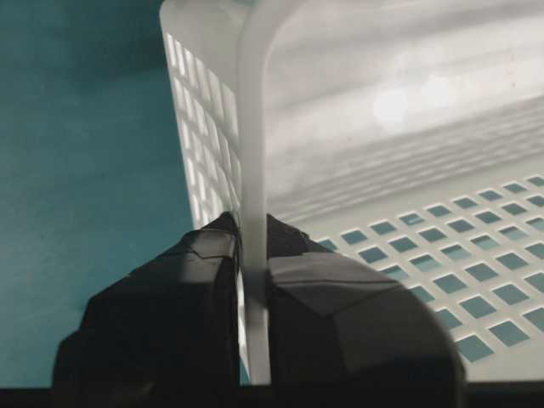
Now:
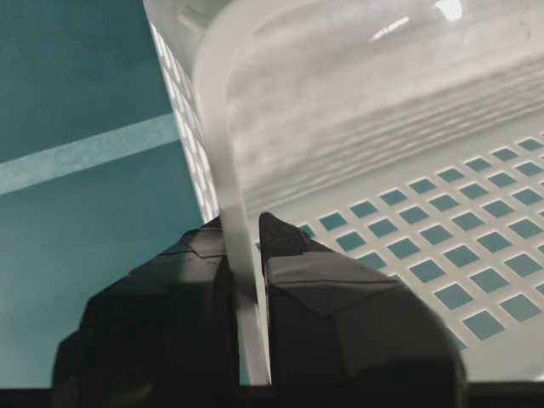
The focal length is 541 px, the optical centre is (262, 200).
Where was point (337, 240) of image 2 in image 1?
out of view
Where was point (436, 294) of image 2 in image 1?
out of view
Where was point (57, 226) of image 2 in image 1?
out of view
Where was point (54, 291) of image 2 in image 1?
out of view
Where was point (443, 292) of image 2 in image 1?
out of view
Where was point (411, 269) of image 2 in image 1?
out of view
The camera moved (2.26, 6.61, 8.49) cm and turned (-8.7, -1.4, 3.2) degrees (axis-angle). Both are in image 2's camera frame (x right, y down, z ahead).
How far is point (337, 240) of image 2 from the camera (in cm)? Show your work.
Match in image 1: out of view, so can't triangulate
Estimated depth: about 24.3 cm
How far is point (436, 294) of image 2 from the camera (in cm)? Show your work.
Match in image 1: out of view, so can't triangulate
Estimated depth: about 21.8 cm
